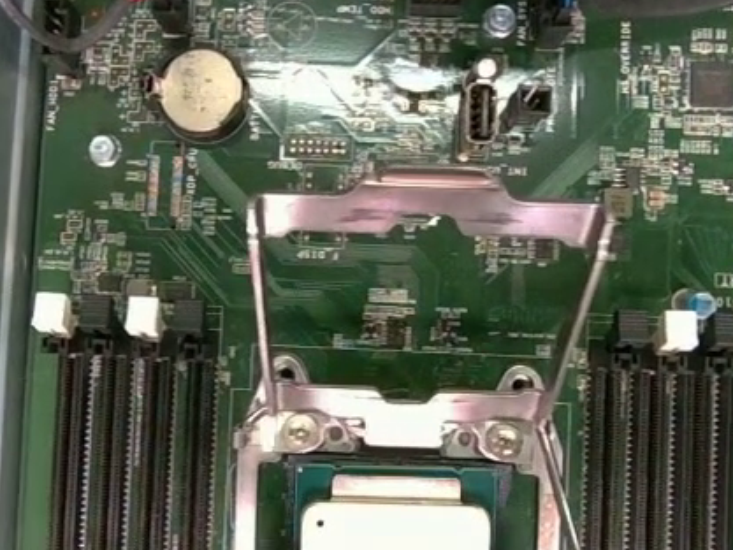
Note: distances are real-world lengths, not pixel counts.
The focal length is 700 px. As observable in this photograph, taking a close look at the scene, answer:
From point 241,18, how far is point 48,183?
0.204 feet

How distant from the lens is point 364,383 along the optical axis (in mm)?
165

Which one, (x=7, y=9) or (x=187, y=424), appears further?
(x=187, y=424)

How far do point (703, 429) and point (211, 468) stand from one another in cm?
11.4

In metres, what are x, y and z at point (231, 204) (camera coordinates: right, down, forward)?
(-0.033, -0.017, 0.167)

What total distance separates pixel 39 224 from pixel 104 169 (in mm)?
21

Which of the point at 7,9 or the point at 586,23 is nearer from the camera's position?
the point at 7,9

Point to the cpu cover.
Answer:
(433, 213)

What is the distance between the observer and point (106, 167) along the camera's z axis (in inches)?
6.60

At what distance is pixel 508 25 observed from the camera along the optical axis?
0.560 ft

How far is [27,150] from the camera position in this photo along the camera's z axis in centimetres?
16.4

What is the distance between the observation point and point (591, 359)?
164mm

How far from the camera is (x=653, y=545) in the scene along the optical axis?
0.524ft

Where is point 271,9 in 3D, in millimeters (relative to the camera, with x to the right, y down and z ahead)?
(-23, -65, 171)

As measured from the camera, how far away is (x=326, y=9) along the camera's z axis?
0.172 m

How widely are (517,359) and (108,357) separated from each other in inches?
3.75

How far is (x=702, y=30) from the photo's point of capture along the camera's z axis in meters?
0.172
